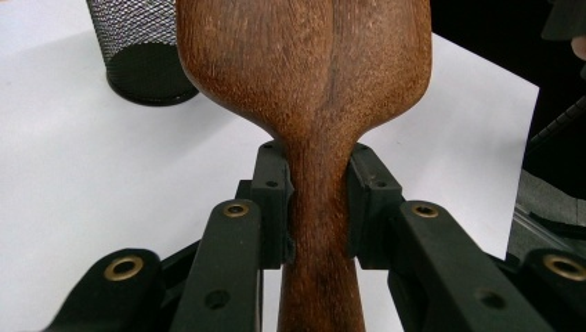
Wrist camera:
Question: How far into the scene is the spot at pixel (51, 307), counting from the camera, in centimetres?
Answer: The depth is 15.5 centimetres.

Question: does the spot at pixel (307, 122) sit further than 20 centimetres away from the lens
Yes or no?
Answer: no

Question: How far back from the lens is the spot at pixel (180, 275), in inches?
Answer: That's 2.7 inches.

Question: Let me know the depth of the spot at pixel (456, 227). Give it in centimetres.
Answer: Roughly 6.7 centimetres from the viewpoint.

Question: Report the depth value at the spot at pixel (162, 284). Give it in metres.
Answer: Depth: 0.062 metres.

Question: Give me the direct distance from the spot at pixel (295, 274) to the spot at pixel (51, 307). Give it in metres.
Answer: Best guess: 0.149 metres.

